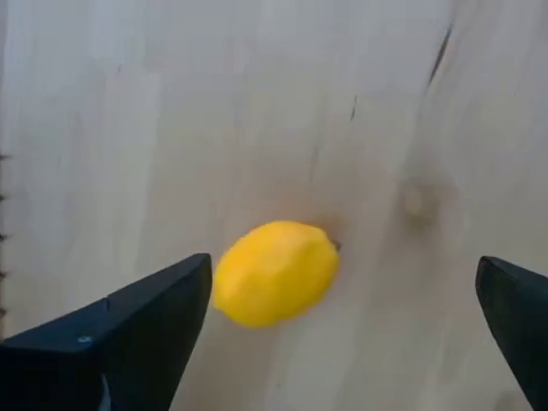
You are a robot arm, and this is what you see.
How far ahead of the fingertips, along the approach axis, is the lemon (centimetres)?
=> 5.9
